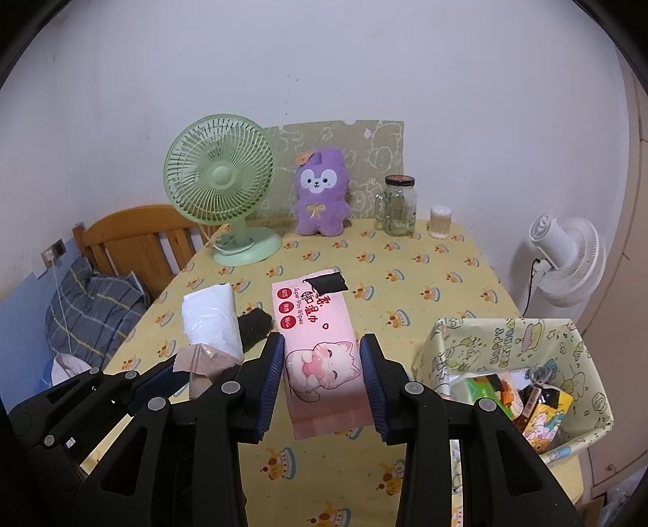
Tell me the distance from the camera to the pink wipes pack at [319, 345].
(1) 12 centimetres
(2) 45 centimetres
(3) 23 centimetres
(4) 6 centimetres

1

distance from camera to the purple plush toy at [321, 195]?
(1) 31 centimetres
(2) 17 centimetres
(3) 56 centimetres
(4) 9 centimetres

3

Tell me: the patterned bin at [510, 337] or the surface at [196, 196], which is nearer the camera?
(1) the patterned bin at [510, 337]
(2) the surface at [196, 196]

1

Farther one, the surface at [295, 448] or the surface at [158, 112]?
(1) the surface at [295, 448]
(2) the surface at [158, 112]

2

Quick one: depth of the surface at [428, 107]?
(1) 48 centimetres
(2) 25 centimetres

1

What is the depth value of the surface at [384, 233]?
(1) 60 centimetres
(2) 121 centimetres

1

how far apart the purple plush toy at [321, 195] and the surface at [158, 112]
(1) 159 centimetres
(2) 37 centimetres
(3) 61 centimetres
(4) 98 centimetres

3

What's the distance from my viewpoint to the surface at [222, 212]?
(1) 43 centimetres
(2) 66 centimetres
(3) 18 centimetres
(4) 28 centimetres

1

